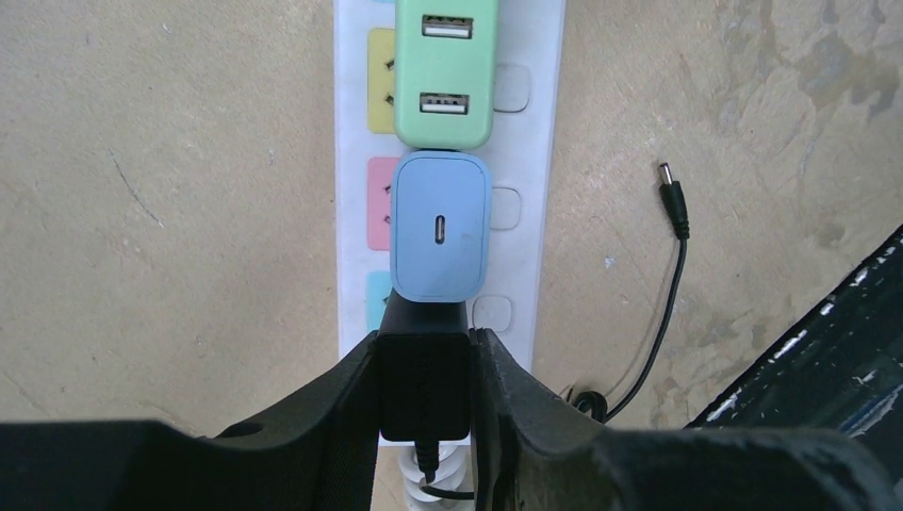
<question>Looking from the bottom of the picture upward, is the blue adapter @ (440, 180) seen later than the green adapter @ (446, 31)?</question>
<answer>no</answer>
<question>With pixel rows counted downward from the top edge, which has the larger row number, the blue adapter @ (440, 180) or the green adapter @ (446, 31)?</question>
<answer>the blue adapter</answer>
